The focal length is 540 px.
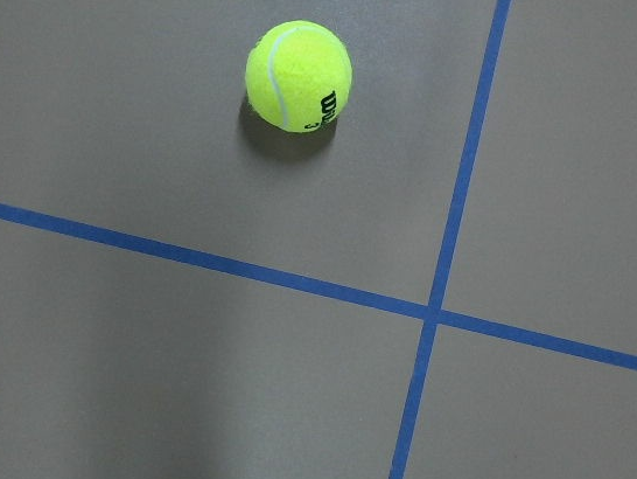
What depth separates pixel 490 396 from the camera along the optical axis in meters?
0.383

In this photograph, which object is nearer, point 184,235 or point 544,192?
point 184,235

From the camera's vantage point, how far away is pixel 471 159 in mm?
392

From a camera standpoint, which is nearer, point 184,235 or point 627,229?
point 184,235

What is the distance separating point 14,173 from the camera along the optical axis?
0.361 m

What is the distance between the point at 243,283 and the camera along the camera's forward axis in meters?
0.371

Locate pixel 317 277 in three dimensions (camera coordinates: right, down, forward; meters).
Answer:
(0.000, 0.027, 0.376)

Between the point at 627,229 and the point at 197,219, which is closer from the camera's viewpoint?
the point at 197,219

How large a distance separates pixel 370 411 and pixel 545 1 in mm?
328

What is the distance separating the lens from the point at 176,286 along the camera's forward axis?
367 mm

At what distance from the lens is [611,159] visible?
40.2 centimetres

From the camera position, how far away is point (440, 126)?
391 mm

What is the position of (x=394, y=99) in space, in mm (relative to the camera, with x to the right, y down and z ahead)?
(55, -101, 389)

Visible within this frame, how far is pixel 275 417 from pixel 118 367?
0.111 meters

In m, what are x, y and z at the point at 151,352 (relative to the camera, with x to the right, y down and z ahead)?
(-0.113, 0.076, 0.363)

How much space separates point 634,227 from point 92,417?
16.07 inches

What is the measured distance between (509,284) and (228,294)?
0.660 ft

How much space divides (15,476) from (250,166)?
255 mm

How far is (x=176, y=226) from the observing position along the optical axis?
1.211 ft

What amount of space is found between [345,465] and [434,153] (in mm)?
228

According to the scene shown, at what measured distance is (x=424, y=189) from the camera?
38.7 cm
